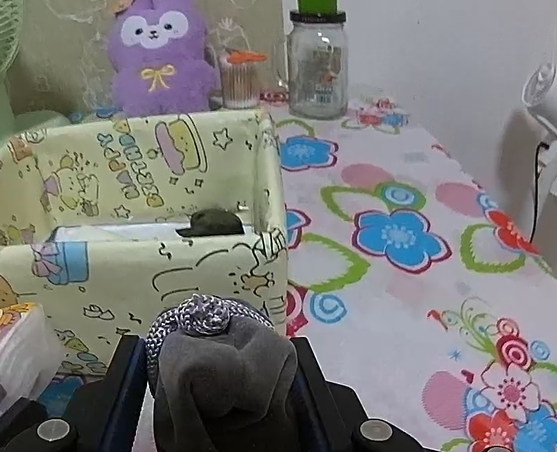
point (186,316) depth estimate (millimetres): 107
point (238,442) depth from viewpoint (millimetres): 82
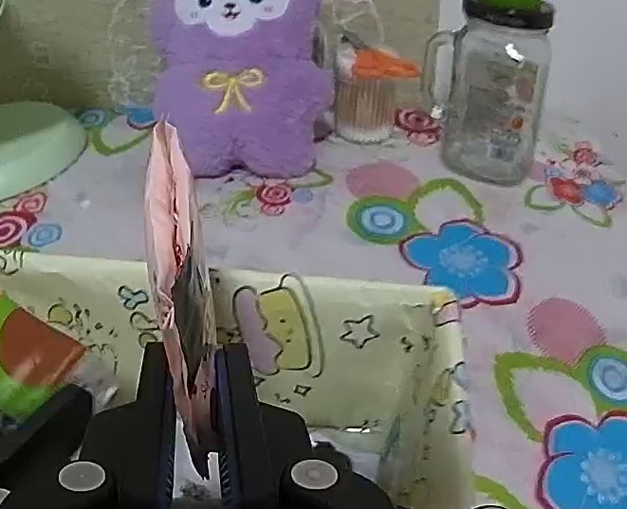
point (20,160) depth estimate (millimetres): 436
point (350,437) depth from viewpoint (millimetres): 249
